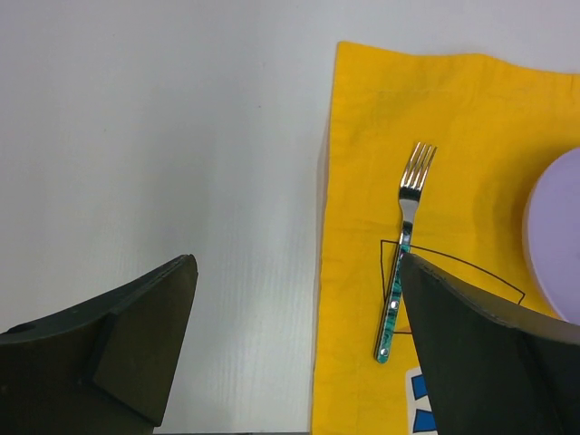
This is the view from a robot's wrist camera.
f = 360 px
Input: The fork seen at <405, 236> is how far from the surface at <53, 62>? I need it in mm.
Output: 357 mm
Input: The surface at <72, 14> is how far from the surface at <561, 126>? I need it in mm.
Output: 501 mm
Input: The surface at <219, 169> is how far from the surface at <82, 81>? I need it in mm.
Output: 141 mm
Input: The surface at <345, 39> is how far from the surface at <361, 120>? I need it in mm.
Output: 83 mm
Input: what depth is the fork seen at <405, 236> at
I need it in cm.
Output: 34.6 cm
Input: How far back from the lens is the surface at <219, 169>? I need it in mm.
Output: 325 mm
